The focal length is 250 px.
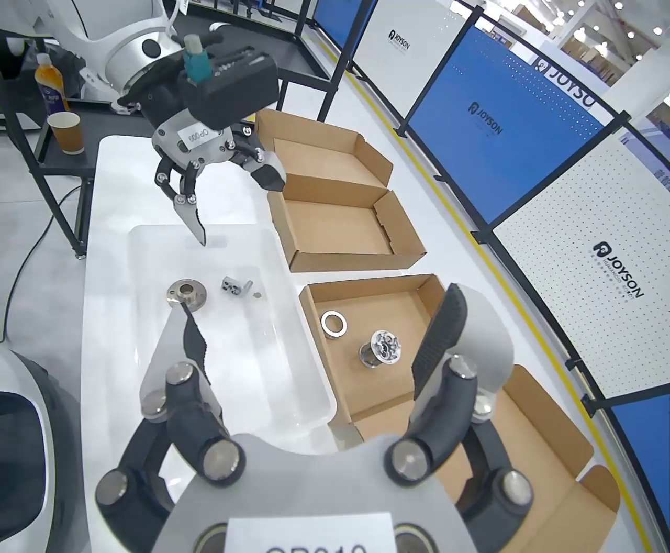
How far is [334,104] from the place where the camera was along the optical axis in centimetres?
107.4

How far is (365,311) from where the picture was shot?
0.479 meters

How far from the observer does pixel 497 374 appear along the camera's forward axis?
79 millimetres

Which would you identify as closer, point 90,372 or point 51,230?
point 90,372

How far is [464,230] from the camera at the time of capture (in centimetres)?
96.5

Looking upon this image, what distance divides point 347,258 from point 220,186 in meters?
0.294

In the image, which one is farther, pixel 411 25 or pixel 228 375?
pixel 411 25

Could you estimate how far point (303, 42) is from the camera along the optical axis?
0.626m

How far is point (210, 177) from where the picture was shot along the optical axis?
20.05 inches

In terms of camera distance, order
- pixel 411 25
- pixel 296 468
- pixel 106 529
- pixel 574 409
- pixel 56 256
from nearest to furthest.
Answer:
pixel 296 468 → pixel 106 529 → pixel 574 409 → pixel 56 256 → pixel 411 25

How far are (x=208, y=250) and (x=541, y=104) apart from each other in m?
1.204

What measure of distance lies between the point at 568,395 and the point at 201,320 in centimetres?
96.3

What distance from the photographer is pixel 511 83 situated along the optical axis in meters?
0.900

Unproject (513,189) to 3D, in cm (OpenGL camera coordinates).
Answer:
(70.6, 33.3, -95.1)

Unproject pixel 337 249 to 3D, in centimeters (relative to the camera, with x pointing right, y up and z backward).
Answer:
(1.4, 5.2, -53.2)

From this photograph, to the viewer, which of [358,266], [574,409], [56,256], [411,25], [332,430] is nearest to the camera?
[332,430]

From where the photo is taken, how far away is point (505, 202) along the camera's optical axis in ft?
3.206

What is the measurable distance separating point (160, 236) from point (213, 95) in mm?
281

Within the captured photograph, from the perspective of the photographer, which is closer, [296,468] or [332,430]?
[296,468]

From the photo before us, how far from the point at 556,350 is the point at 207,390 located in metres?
1.057

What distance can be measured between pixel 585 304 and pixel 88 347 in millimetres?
1228

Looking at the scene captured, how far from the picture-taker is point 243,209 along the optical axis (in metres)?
0.498

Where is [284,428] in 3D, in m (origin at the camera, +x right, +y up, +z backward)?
(-0.061, -0.201, -0.335)
